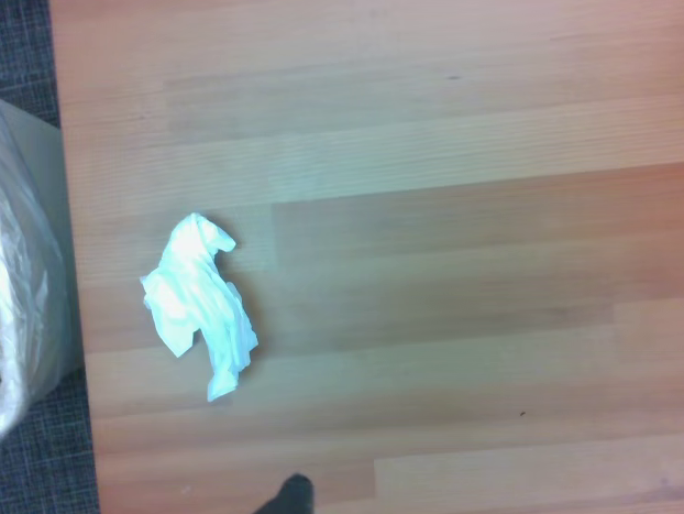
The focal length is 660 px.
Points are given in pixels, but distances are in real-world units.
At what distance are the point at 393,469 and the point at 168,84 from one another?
306 mm

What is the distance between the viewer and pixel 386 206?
453 millimetres

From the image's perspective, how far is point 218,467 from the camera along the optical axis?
0.458m

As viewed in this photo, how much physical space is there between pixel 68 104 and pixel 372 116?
20.8 cm

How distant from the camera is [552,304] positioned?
45.2 centimetres

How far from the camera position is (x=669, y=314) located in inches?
17.79

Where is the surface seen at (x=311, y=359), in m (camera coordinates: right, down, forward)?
(-0.021, 0.071, 0.455)

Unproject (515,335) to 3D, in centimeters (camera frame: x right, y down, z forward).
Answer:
(11.9, 5.4, 45.3)

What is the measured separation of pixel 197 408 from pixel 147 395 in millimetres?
35

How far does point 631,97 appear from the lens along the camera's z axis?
451 millimetres

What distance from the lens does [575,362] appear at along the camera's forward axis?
45.2cm

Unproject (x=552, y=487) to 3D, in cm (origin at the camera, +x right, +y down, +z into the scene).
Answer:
(14.4, 15.8, 45.4)

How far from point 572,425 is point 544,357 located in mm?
50

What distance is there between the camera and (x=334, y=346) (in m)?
0.455

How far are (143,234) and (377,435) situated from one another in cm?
21.2

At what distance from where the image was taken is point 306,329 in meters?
0.455

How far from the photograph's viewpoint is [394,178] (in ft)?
1.485

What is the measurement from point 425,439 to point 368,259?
0.130 metres
